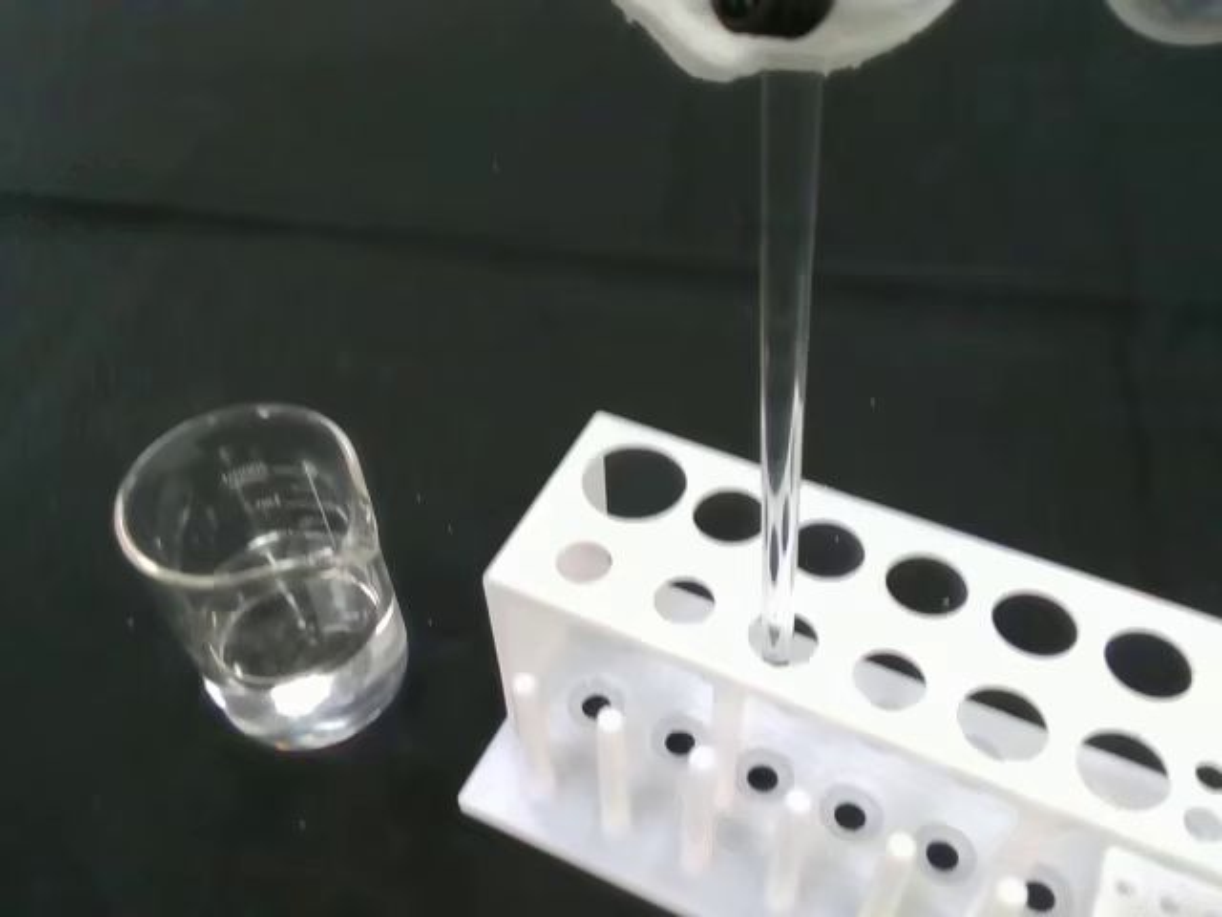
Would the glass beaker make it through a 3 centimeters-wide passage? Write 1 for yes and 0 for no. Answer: 0
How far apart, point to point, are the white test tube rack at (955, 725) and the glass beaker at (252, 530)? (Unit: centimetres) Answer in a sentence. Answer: A string stretched from the white test tube rack at (955, 725) to the glass beaker at (252, 530) would measure 23.3 centimeters.
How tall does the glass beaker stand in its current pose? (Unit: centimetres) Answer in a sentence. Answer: In this pose, the height of the glass beaker is 9.9 centimeters.
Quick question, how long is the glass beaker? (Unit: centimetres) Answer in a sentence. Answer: In the real world, the longest dimension of the glass beaker is about 11.5 centimeters.
